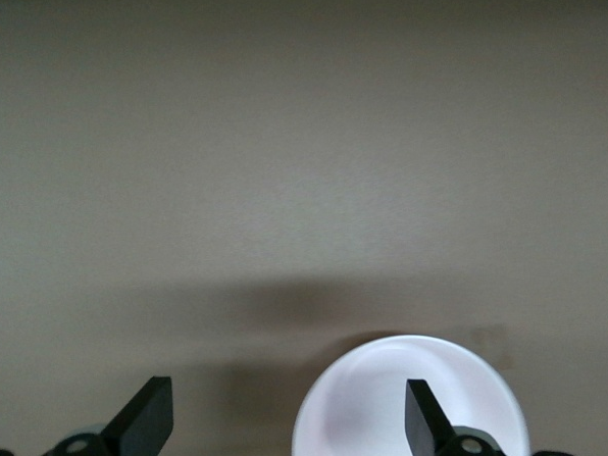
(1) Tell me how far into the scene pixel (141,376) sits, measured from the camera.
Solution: about 24.9cm
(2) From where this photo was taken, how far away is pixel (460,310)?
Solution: about 24.7cm
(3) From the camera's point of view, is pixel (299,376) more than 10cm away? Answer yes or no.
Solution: yes
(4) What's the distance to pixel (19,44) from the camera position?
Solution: about 26.5cm
